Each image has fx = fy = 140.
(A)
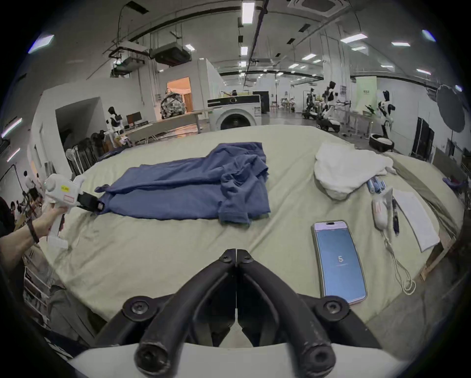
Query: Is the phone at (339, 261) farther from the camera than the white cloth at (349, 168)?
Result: no
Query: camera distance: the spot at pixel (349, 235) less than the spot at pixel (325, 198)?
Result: yes
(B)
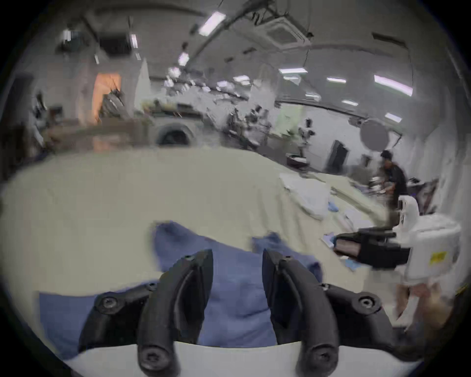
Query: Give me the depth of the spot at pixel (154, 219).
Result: Roughly 0.297 m.
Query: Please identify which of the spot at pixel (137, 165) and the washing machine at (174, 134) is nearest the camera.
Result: That's the spot at pixel (137, 165).
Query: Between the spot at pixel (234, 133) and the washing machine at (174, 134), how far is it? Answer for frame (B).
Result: Just about 5.676 m.
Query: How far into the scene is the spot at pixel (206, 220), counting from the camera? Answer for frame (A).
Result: It's 0.271 m away.
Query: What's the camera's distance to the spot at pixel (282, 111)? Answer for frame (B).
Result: About 4.906 m.
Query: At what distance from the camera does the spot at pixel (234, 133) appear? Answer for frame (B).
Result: The camera is 6.524 m from the spot at pixel (234, 133).
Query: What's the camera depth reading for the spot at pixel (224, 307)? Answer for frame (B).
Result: 0.167 m or so.
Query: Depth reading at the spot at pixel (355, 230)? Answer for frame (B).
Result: Maybe 0.413 m.
